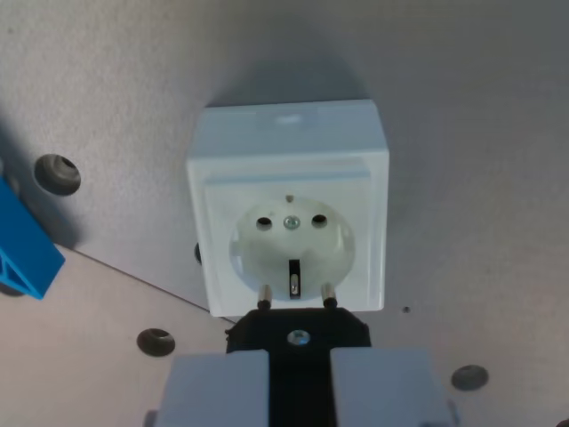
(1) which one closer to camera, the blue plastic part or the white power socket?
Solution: The white power socket
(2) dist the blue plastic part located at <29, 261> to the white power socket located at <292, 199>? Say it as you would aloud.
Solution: Eleven centimetres
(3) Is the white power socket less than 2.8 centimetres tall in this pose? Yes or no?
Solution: No
